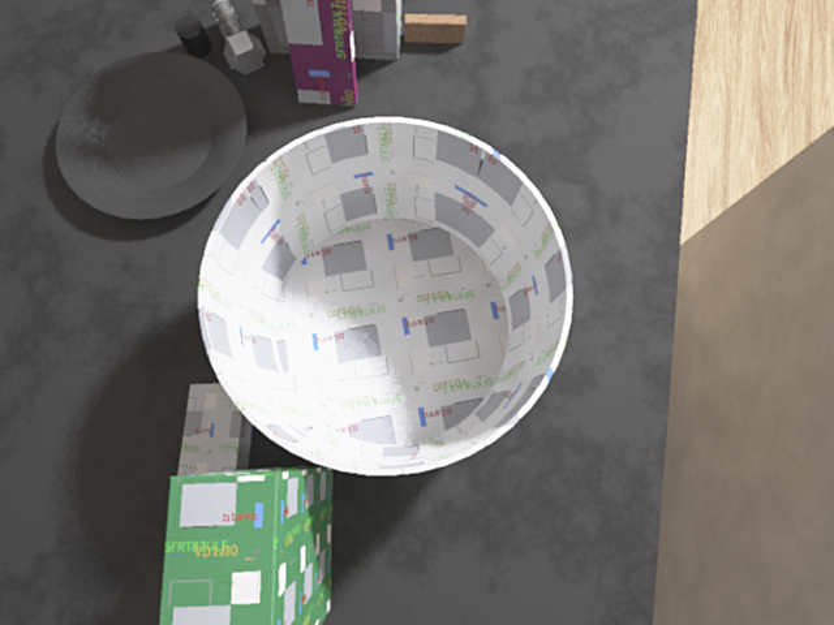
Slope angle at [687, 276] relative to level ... 90 degrees
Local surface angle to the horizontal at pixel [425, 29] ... 87 degrees
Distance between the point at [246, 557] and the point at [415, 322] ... 9.9 inches
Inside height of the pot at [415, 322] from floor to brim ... 4.8 inches
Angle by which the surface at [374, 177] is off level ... 82 degrees
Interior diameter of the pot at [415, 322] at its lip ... 9.0 inches
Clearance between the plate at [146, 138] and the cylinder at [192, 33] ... 0.4 inches
